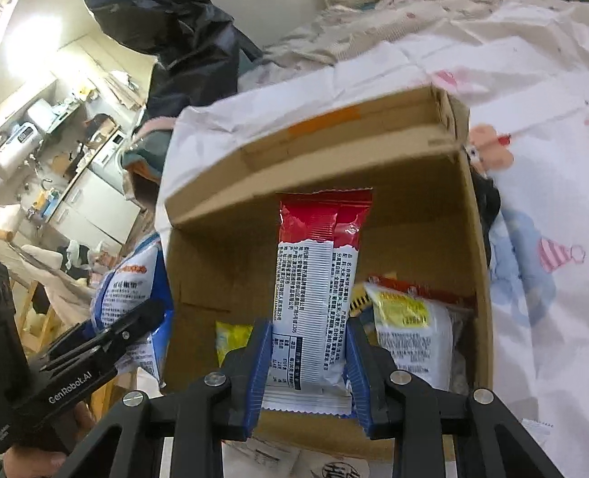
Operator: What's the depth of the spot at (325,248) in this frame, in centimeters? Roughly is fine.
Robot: 11 centimetres
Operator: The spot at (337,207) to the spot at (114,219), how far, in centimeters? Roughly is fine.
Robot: 282 centimetres
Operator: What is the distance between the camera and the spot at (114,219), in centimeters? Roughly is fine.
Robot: 231 centimetres
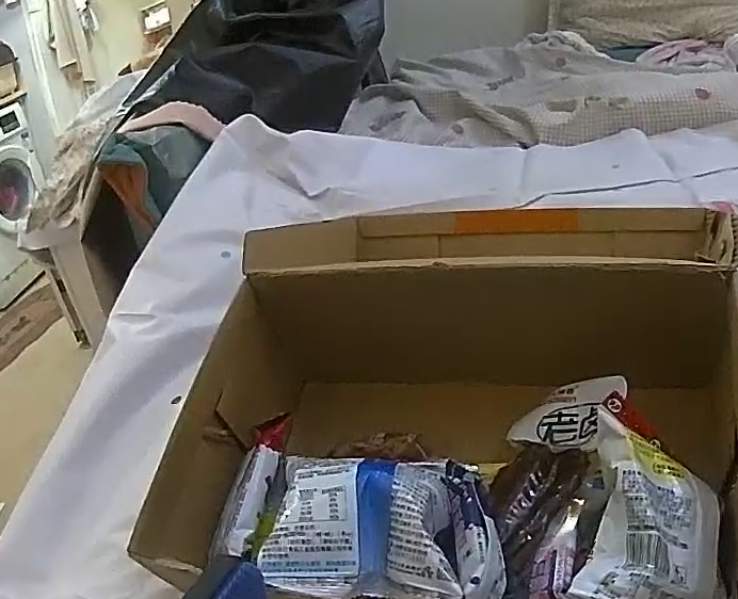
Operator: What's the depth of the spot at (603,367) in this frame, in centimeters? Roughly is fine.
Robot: 37 centimetres
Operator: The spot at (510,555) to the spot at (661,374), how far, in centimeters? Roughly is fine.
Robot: 15 centimetres
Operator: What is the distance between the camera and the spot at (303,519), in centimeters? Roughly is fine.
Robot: 27 centimetres
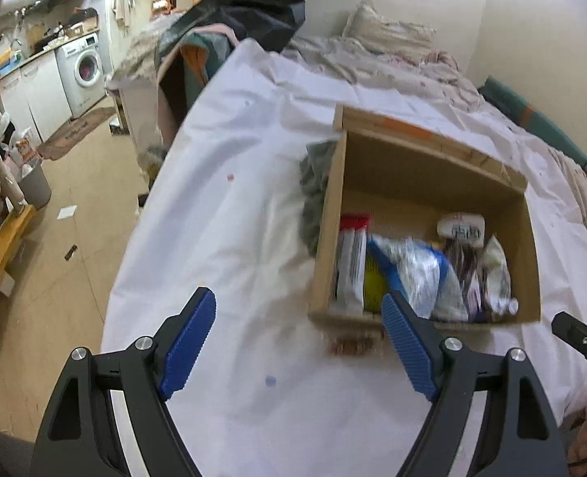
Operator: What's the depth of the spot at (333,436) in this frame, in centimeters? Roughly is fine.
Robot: 18 centimetres
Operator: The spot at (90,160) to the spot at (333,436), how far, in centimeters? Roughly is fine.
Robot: 177 centimetres
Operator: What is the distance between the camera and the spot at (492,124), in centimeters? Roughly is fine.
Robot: 65 centimetres
